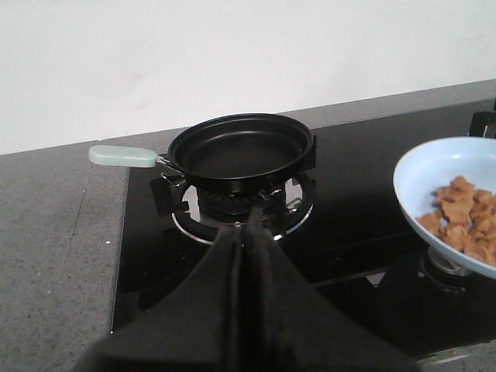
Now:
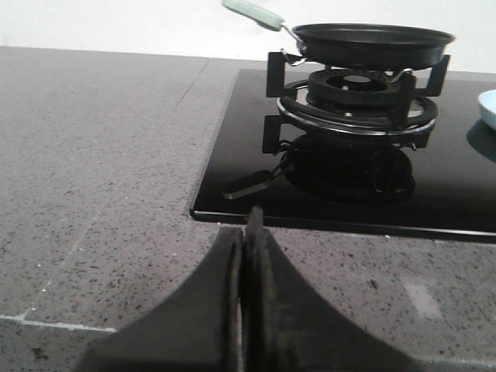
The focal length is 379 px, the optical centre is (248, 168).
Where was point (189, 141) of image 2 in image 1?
[89, 304]
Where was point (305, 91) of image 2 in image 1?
[196, 193]
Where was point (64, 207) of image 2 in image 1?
out of view
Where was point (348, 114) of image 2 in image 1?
[237, 223]
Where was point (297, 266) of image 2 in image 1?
out of view
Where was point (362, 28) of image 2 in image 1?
[234, 119]
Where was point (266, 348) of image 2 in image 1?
on the gripper
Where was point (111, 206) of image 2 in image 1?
out of view
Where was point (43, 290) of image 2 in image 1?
out of view
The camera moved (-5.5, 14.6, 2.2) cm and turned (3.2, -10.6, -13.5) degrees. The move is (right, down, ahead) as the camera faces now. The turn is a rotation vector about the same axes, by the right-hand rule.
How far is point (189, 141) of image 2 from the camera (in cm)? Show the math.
In image 1: (89, 304)
Lens distortion: small
Without the rotation = (89, 304) rotated by (-3.2, 10.6, 13.5) degrees = (136, 287)
Shift in y = 287 − 141 = 146 px
Pixels from centre = 287 − 168 = 119 px
Depth = (focal length × move down − pixels from centre × move ahead) ÷ shift = (379 × 14.6 − 119 × 2.2) ÷ 146 = (5533.4 − 261.8) ÷ 146 = 5271.6 ÷ 146 = 36.1 cm
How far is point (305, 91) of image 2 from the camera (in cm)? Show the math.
In image 1: (196, 193)
Lens distortion: small
Without the rotation = (196, 193) rotated by (-3.2, 10.6, 13.5) degrees = (259, 209)
Shift in y = 209 − 91 = 118 px
Pixels from centre = 209 − 168 = 41 px
Depth = (focal length × move down − pixels from centre × move ahead) ÷ shift = (379 × 14.6 − 41 × 2.2) ÷ 118 = (5533.4 − 90.2) ÷ 118 = 5443.2 ÷ 118 = 46.1 cm
